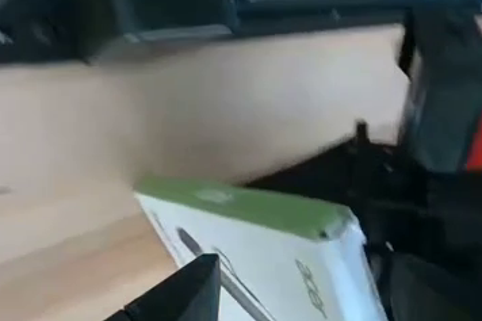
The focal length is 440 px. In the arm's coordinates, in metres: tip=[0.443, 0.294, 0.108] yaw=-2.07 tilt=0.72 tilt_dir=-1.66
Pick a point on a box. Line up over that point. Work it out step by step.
Box: at (275, 271)
Spot straight below the gripper: (139, 226)
Gap right in the image ≈ 0.007 m
Gap up in the image ≈ -0.004 m
Image right, in the arm's axes = (cos(yaw), sin(yaw)) = (cos(-2.07), sin(-2.07)) = (-0.479, -0.878)
Image up, in the arm's axes = (-sin(yaw), cos(yaw)) = (0.878, -0.479)
Move = gap right × image right + gap up × image up = 0.007 × (-0.479, -0.878) + (-0.004) × (0.878, -0.479) = (-0.007, -0.004) m
Target = tip + move = (0.443, 0.294) + (-0.007, -0.004) = (0.436, 0.290) m
Distance to move = √((-0.007)² + (-0.004)²) = 0.008 m
Lined up before the move (within 0.02 m)? 0.008 < 0.02, so yes
